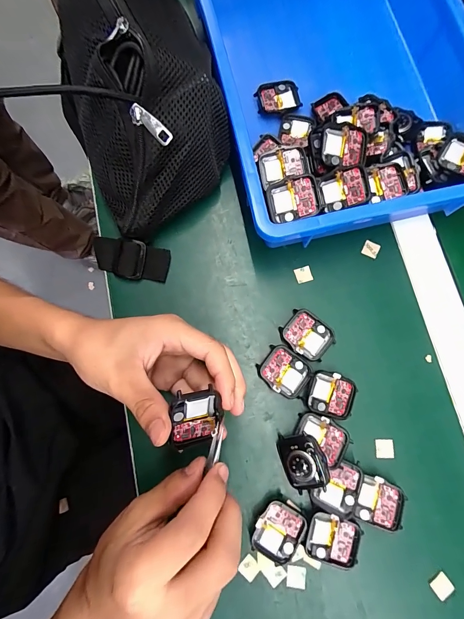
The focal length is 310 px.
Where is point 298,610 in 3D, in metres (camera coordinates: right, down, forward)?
(0.055, 0.248, 0.256)

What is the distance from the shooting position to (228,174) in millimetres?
332

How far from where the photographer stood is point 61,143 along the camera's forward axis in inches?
44.26

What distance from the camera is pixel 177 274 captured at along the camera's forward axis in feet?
1.040

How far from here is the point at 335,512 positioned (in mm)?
259

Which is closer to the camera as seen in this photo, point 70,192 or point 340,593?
point 340,593

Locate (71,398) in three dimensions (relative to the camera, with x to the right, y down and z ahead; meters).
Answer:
(-0.215, 0.120, 0.416)

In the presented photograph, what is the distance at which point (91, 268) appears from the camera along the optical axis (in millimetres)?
1024

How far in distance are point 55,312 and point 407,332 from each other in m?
0.326

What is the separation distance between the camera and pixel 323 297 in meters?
0.312

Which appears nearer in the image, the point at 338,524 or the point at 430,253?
the point at 338,524

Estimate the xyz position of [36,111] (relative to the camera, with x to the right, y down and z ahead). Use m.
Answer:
(-0.643, -0.650, 1.019)

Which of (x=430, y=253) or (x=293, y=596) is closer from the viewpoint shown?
(x=293, y=596)

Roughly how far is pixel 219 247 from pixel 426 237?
0.733 ft

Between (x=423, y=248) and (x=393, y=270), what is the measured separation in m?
0.057

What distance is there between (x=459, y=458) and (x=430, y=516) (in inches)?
2.19

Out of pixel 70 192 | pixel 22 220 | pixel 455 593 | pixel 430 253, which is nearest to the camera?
pixel 455 593

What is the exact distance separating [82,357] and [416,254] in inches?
13.59

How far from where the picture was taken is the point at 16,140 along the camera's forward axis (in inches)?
28.70

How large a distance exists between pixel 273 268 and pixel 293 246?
31 millimetres

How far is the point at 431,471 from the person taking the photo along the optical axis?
274mm

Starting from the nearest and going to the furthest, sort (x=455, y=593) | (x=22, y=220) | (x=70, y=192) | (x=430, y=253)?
1. (x=455, y=593)
2. (x=430, y=253)
3. (x=22, y=220)
4. (x=70, y=192)

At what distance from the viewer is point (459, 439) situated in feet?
0.901
